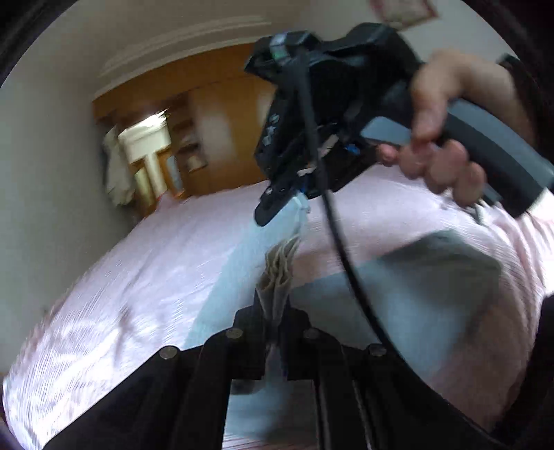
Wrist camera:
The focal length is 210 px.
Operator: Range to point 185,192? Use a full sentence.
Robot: Judging by eye, point 185,192 is 2.87 m from the camera.
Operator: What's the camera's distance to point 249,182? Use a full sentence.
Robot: From the lens, point 249,182 is about 2.78 m away.
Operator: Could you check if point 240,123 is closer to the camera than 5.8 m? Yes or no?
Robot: yes
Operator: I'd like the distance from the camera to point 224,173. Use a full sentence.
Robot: The depth of point 224,173 is 2.69 m.
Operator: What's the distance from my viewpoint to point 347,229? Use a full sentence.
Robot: Measured from the camera, point 347,229 is 0.53 m away.
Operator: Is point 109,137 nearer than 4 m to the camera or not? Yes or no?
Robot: yes
